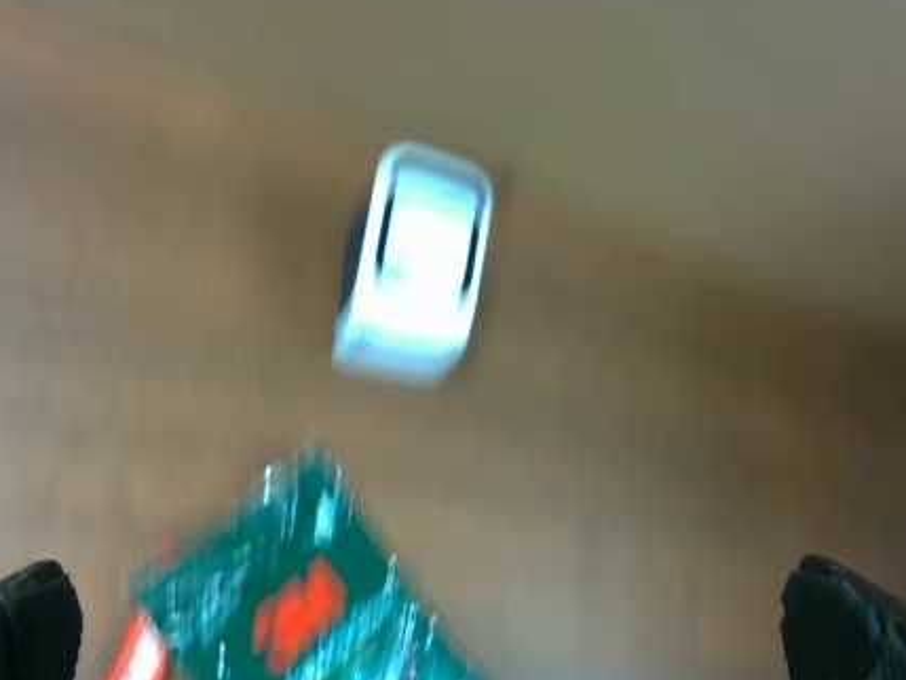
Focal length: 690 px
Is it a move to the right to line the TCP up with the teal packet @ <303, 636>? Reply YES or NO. NO
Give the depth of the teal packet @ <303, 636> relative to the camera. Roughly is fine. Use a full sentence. Seen from the camera, the teal packet @ <303, 636> lies at a depth of 408 mm.
